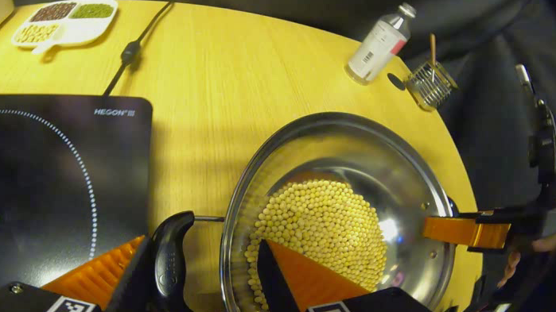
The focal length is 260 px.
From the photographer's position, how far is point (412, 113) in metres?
0.461

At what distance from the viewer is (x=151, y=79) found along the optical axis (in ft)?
0.810

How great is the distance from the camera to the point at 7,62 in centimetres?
16.1

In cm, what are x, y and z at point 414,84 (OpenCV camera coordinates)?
(31.3, -16.5, 48.2)

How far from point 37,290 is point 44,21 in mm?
408

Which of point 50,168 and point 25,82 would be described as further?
point 25,82

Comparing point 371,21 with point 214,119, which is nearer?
point 214,119

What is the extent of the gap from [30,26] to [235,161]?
379mm

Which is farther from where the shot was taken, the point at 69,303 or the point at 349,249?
the point at 349,249

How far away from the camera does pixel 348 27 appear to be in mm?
498

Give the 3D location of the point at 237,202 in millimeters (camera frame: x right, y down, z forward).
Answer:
(-22, 31, 142)

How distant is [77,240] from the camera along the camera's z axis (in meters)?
0.109

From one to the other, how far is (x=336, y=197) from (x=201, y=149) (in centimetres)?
13.8

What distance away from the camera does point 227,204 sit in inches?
8.54

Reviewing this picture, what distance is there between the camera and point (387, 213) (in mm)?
244

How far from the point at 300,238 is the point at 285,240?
0.044 feet

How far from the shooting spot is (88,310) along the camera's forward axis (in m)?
0.052
